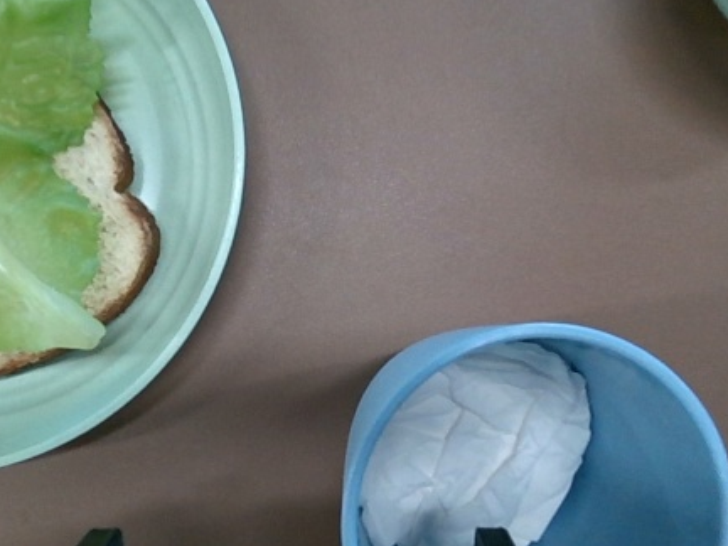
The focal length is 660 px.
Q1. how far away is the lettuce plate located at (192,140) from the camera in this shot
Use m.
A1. I'd say 0.214 m.

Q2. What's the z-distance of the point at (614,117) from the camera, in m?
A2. Looks like 0.240 m.

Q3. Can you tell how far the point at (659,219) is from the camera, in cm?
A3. The camera is 24.0 cm from the point at (659,219).

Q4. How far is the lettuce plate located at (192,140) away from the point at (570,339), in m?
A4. About 0.139 m.

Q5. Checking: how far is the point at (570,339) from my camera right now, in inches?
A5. 5.3 in or so.

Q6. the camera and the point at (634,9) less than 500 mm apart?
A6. yes

